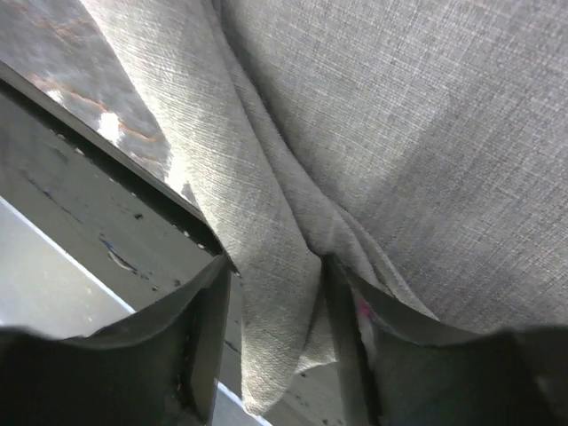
Looking at this photo, would you say pixel <533, 209> is nearer to the camera than pixel <59, 234>?
[1] No [2] Yes
[2]
Would you say pixel <356, 377> is behind pixel <415, 196>, depth-wise, from the camera's view?
[1] No [2] Yes
[1]
camera to pixel <298, 155> distance pls
[1] 3.3 inches [2] 5.5 inches [3] 1.2 inches [4] 2.0 inches
[2]
Estimate the distance from the camera to pixel <256, 126>.
[1] 5.1 inches [2] 2.9 inches
[1]
